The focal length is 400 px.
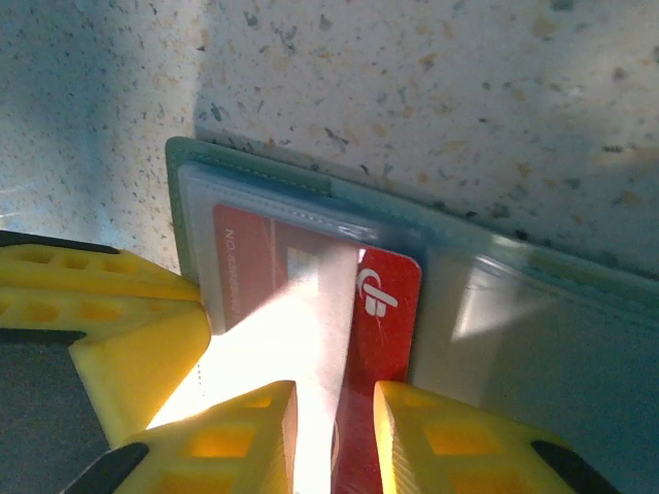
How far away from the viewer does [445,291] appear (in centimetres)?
7.8

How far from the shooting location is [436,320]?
0.266 feet

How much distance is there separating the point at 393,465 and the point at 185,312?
7.2cm

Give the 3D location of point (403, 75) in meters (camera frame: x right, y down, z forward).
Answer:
(0.013, -0.032, 0.074)

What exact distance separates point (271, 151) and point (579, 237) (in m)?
0.069

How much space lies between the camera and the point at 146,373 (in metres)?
0.103

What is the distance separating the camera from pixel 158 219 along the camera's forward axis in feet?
0.484

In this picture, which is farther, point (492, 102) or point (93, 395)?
point (93, 395)

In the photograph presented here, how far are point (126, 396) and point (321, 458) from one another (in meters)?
0.058

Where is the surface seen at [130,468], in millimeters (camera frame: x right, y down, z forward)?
(-29, 31, 57)

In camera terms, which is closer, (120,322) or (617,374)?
(617,374)

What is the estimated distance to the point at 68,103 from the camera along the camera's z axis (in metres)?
0.160

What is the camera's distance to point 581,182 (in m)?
0.062

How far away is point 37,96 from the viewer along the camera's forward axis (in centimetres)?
17.6

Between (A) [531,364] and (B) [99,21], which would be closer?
(A) [531,364]

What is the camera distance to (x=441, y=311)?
0.262ft

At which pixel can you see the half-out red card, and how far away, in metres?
(390, 310), 0.084 metres

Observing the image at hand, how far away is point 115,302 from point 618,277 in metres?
0.113
